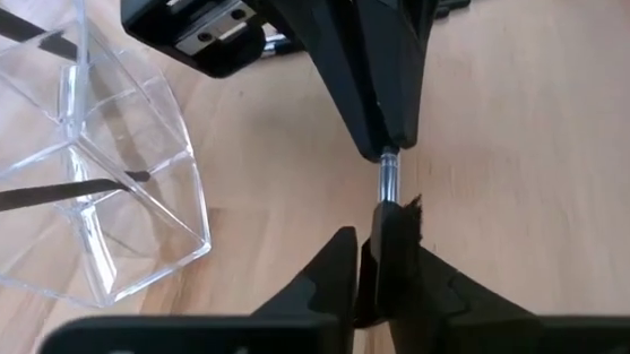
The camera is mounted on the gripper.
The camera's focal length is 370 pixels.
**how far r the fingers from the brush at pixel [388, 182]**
2.0 centimeters

